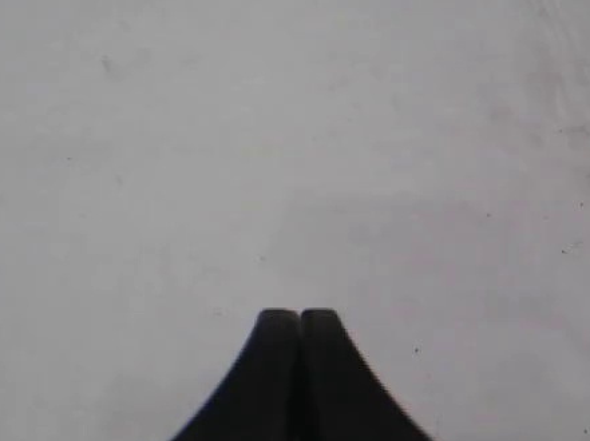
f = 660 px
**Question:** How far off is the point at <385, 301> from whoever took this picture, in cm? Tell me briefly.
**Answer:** The point at <385, 301> has a depth from the camera of 22.8 cm.

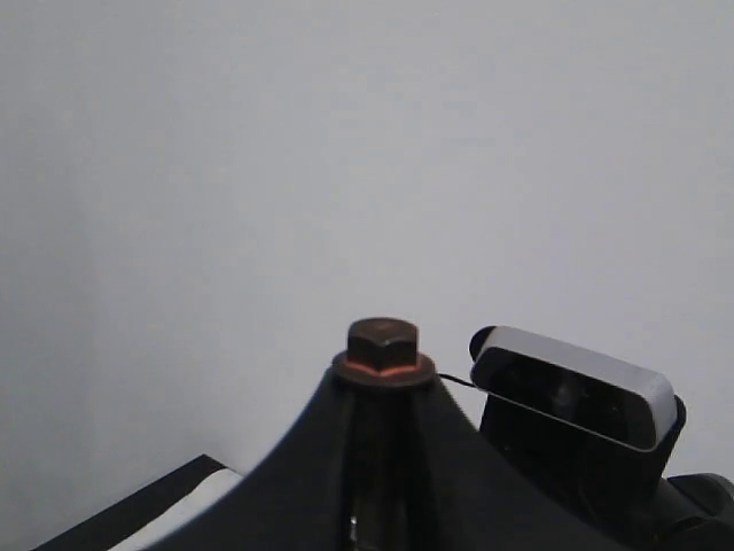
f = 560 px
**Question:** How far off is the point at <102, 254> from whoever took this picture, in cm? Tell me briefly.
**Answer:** The point at <102, 254> has a depth from the camera of 85.8 cm.

